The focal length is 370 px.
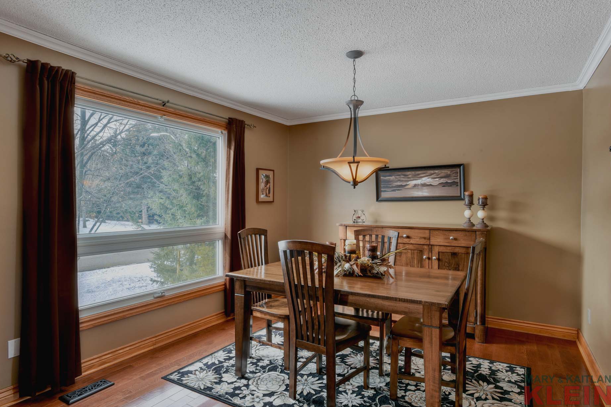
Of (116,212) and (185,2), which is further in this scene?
(116,212)

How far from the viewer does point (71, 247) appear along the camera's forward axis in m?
2.65

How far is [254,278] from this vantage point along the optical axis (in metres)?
2.61

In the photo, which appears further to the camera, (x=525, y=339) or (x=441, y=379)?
(x=525, y=339)

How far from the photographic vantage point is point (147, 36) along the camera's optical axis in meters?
2.55

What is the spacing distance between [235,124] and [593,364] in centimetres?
395

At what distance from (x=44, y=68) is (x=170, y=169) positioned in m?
1.31

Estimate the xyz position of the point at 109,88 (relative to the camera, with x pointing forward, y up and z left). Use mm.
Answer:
(3024, 952, 1612)

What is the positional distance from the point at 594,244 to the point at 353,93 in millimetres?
2478

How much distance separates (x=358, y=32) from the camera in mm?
2472

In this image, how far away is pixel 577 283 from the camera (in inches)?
140

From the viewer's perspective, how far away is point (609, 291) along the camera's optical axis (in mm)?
2440

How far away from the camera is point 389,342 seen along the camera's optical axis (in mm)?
2450

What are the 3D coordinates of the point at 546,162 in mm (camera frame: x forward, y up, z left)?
(3663, 413, -2421)

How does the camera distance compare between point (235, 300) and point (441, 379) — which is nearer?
point (441, 379)

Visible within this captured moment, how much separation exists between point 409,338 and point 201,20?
240 cm

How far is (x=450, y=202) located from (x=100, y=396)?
12.1 feet

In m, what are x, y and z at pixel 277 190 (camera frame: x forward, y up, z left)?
(5.04, 0.17, 0.38)

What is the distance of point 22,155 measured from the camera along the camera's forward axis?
2466mm

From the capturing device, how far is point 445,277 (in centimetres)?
268

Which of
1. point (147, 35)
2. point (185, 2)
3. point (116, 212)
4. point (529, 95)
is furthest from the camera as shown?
point (529, 95)

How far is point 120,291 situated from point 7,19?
2.11 m

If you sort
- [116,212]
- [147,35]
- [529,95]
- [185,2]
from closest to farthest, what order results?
[185,2] → [147,35] → [116,212] → [529,95]
